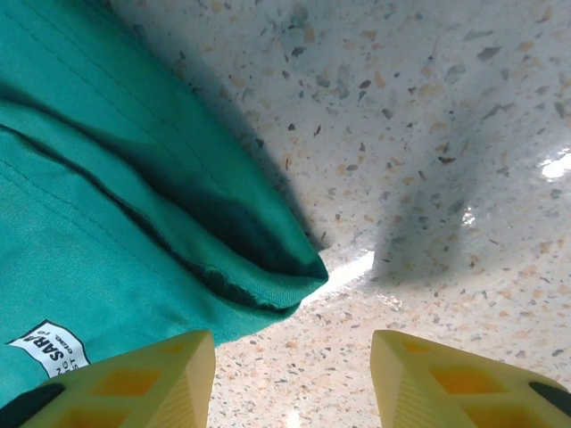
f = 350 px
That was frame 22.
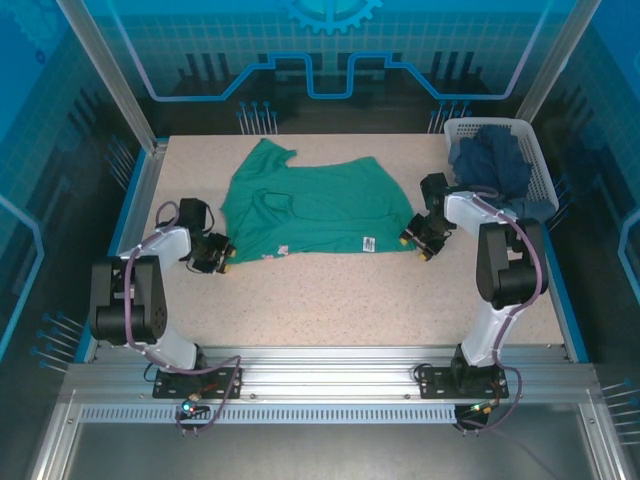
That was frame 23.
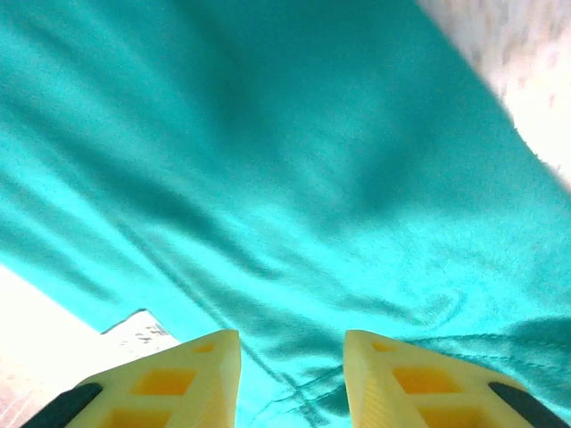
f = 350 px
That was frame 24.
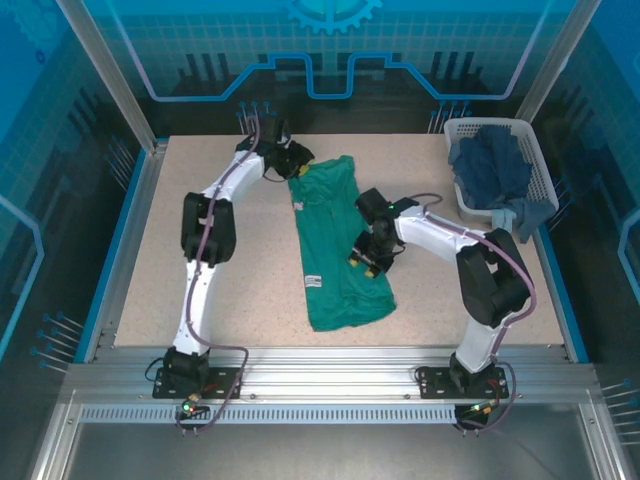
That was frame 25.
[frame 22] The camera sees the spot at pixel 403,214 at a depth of 8.8 cm.
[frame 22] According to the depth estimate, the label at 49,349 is 14.7 cm from the camera.
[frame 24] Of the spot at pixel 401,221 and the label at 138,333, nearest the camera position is the spot at pixel 401,221.
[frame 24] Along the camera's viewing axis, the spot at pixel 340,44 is 8.3 cm out.
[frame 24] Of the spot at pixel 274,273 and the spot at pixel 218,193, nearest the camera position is the spot at pixel 218,193.
